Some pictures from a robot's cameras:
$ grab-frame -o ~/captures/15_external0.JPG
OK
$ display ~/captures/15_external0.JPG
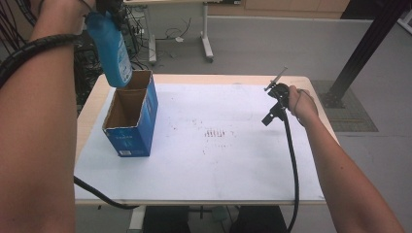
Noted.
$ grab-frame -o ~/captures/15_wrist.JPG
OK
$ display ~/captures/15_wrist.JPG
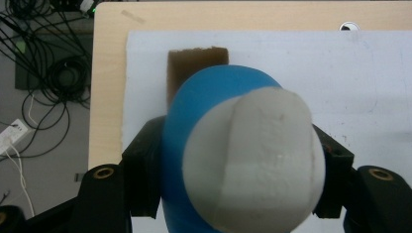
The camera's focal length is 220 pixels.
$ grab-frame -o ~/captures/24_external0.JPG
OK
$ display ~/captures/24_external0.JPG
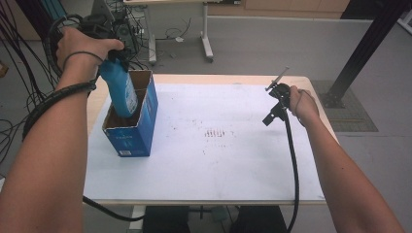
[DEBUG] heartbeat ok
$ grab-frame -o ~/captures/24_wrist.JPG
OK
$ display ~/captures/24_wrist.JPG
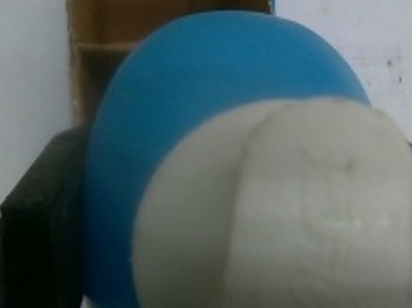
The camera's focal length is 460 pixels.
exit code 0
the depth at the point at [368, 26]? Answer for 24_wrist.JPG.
about 0.394 m
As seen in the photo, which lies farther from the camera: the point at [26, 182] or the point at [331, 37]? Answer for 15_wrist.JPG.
the point at [26, 182]
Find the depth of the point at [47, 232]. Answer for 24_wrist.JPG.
about 0.069 m
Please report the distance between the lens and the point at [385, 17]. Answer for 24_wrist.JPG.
about 0.395 m
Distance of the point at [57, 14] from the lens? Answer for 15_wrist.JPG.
about 1.193 m
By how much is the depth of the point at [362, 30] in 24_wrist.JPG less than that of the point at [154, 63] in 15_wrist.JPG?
0.129 m
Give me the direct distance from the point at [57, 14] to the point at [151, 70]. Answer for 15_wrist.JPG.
about 1.070 m
